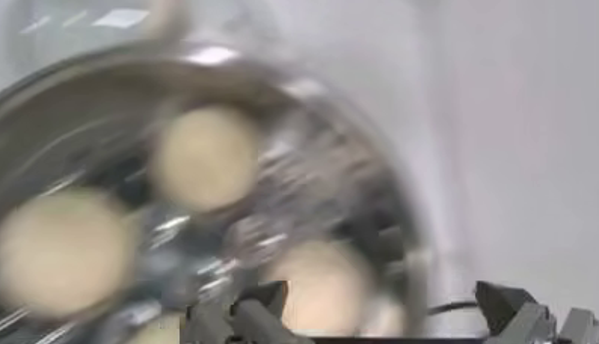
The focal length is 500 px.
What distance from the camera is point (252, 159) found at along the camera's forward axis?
378mm

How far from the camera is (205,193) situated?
14.38 inches

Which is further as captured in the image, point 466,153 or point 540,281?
point 466,153

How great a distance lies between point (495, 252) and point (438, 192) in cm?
12.0

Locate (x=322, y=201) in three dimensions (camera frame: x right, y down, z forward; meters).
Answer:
(0.020, 0.024, 0.410)

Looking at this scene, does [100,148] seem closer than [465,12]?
Yes

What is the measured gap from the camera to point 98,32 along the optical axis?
60.0 centimetres

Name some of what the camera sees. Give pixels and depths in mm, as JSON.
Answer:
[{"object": "baozi", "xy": [326, 284], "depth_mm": 333}]

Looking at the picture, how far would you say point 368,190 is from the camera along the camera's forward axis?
0.36m

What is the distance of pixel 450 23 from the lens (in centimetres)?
71.3

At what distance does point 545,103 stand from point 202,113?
35.5 cm

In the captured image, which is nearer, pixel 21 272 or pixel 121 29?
pixel 21 272

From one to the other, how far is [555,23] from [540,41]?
2.5cm

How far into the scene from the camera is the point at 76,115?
0.37 m

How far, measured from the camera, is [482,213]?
22.80 inches

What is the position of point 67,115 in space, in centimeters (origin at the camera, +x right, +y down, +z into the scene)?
(-15.8, -3.9, 36.1)

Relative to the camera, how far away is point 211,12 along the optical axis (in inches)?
26.02

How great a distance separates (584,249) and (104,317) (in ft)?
1.29
